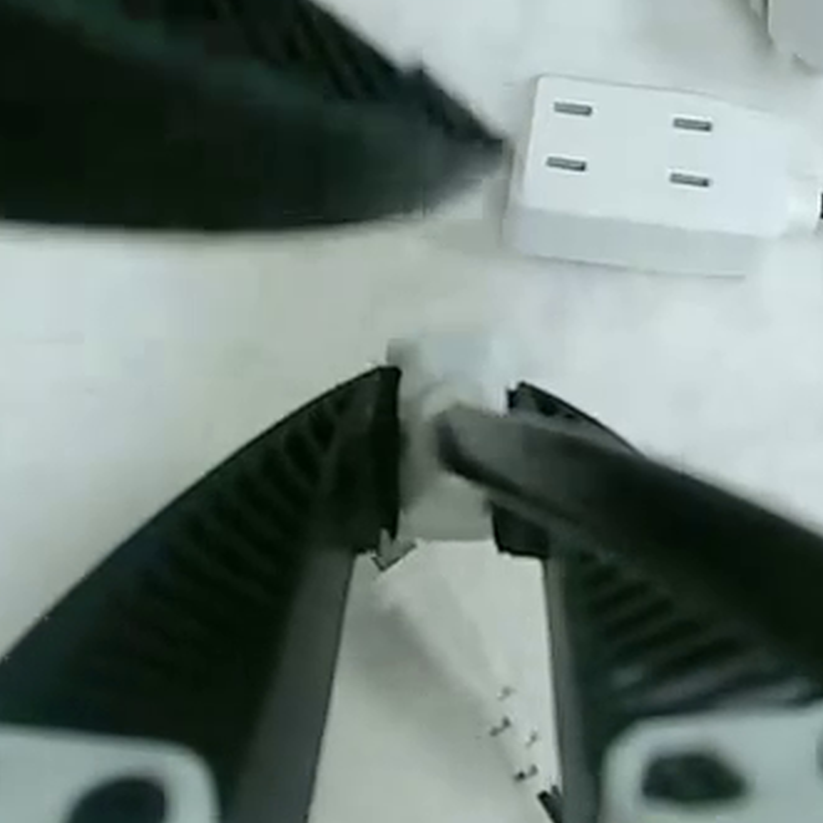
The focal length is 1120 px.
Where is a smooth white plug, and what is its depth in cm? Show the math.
Pixel: (635, 177)
Opposite edges: (517, 162), (818, 199)
Size in the image = sqrt((818 - 517)**2 + (199 - 162)**2) = 303 px
Physical size ~ 5.7 cm
Distance = focal length * physical size / size in the image = 1120 * 5.7 / 303 = 21.1 cm
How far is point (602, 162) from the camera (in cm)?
20.7
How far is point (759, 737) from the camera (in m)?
0.08
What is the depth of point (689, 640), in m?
0.09
